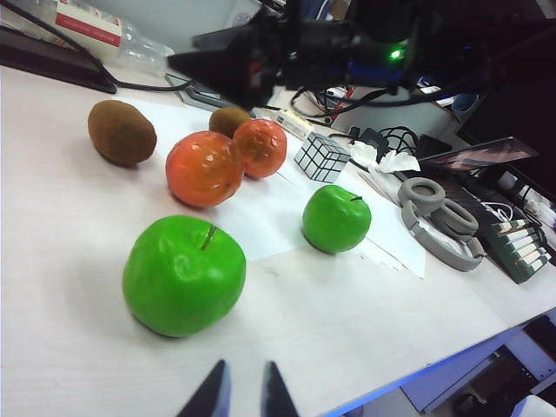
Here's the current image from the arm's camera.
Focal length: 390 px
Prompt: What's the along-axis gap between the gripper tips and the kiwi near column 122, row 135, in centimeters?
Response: 29.9 centimeters.

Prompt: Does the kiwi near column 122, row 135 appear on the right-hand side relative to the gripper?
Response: Nope.

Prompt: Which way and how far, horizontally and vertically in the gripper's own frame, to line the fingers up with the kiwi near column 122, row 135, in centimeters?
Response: Left: 14.9 centimeters and down: 4.2 centimeters.

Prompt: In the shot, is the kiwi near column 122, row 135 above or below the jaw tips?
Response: Above.

